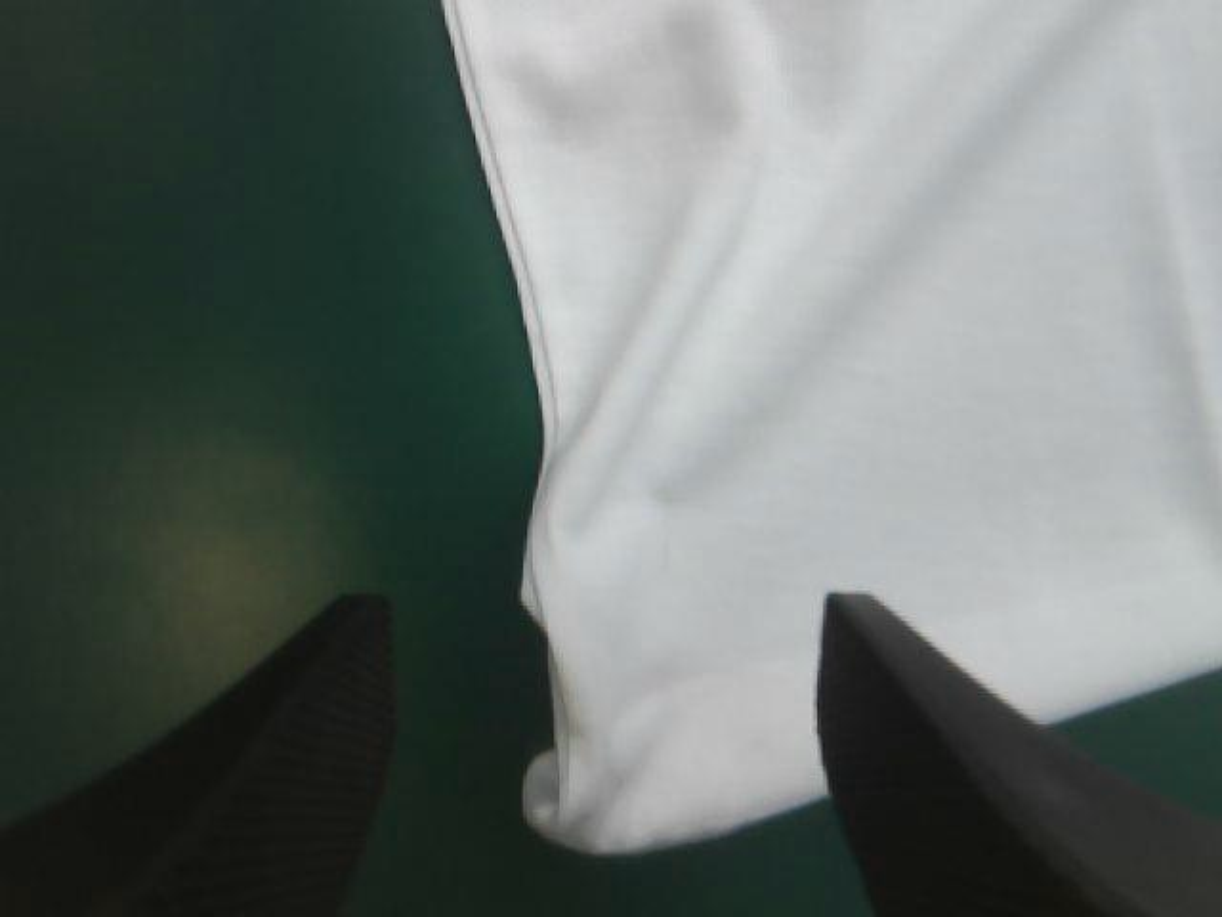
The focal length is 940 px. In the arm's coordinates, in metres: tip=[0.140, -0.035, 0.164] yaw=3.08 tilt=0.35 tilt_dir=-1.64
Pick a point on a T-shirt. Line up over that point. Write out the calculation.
T-shirt: at (841, 381)
Spot straight below the gripper: (610, 543)
Error right in the image ≈ 0.054 m
Error up in the image ≈ 0.035 m
Image right, in the arm's axes = (cos(yaw), sin(yaw)) = (cos(3.08), sin(3.08)) = (-0.998, 0.062)
Image up, in the arm's axes = (-sin(yaw), cos(yaw)) = (-0.062, -0.998)
Move = error right * image right + error up * image up = 0.054 * (-0.998, 0.062) + 0.035 * (-0.062, -0.998) = (-0.056, -0.032) m
Target = tip + move = (0.140, -0.035) + (-0.056, -0.032) = (0.084, -0.067) m
Length of the move = sqrt((-0.056)^2 + (-0.032)^2) = 0.064 m
Lined up to begin with (within 0.02 m)? 0.064 >= 0.02, so no
